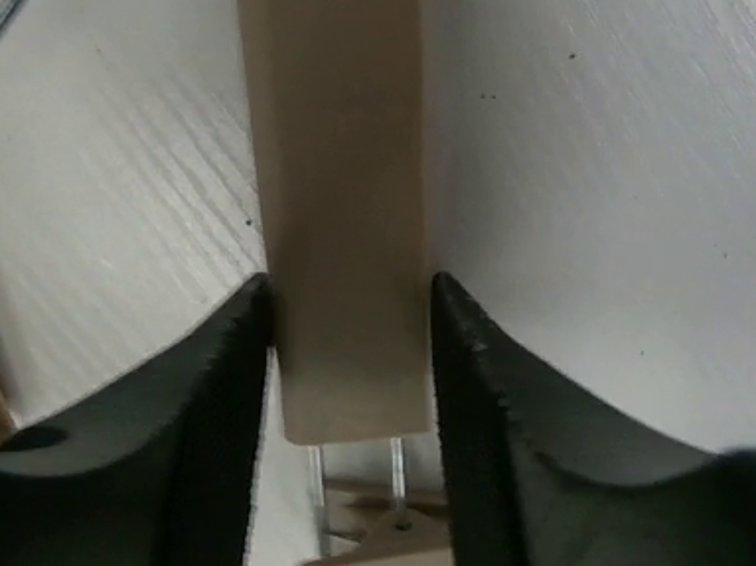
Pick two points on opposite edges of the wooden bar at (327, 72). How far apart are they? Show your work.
Real size ≈ 2.7 cm
Endpoints: (248, 74), (421, 71)
Size in the image = sqrt((421 - 248)^2 + (74 - 71)^2) = 173 px
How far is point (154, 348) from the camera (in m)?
0.17
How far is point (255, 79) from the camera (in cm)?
12.0
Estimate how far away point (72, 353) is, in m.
0.18
